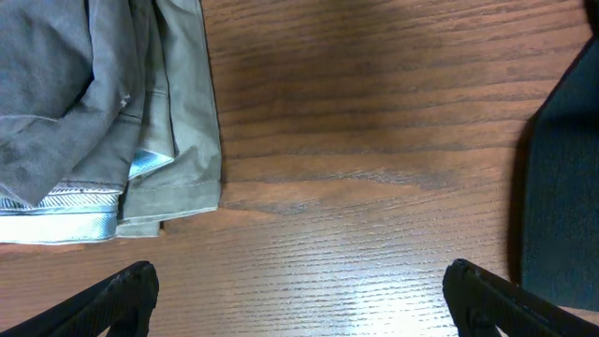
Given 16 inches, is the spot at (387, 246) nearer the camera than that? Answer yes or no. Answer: Yes.
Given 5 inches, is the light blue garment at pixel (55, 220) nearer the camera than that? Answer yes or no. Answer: No.
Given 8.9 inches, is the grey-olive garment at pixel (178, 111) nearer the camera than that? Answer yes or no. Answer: Yes.
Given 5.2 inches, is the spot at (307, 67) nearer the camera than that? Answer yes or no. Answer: No.
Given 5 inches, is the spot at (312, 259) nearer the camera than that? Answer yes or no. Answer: No.
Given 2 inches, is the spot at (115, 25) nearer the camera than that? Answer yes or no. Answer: No.
